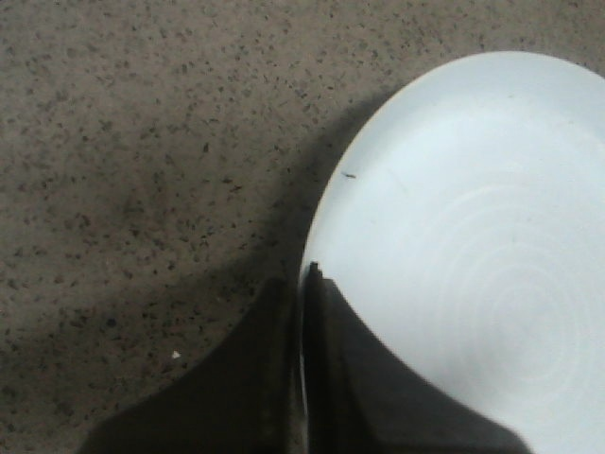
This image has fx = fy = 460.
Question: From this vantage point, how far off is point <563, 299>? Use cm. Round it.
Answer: 18

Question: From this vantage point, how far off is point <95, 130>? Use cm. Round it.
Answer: 16

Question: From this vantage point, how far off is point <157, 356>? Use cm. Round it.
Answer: 14

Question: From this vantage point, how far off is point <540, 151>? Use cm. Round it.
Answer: 19

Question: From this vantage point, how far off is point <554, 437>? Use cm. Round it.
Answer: 17

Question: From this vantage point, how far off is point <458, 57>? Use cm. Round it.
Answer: 20

